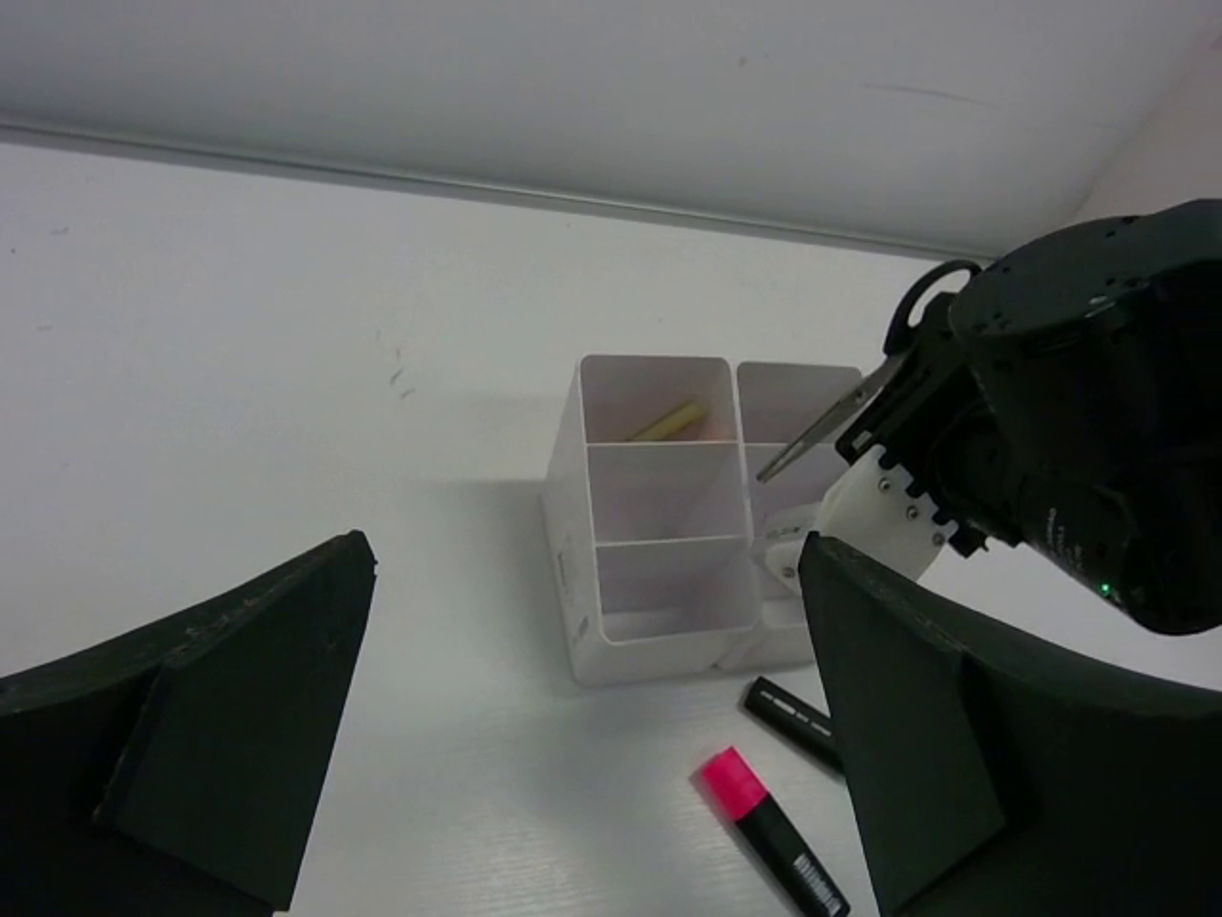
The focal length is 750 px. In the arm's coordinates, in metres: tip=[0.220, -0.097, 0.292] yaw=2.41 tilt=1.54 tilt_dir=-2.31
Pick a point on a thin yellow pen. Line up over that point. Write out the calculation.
Thin yellow pen: pixel (665, 421)
Going straight down, the gripper lands at: (432, 849)
Offset right in the image ≈ 0.105 m
Offset up in the image ≈ 0.234 m
Image right, in the arm's axes = (cos(yaw), sin(yaw)) = (cos(2.41), sin(2.41)) = (-0.744, 0.668)
Image up, in the arm's axes = (-sin(yaw), cos(yaw)) = (-0.668, -0.744)
Move = offset right * image right + offset up * image up = 0.105 * (-0.744, 0.668) + 0.234 * (-0.668, -0.744) = (-0.234, -0.104) m
New position = tip + move = (0.220, -0.097) + (-0.234, -0.104) = (-0.014, -0.201) m
Distance to move = sqrt((-0.234)^2 + (-0.104)^2) = 0.256 m
Lined up to begin with (within 0.02 m)? 0.256 >= 0.02, so no
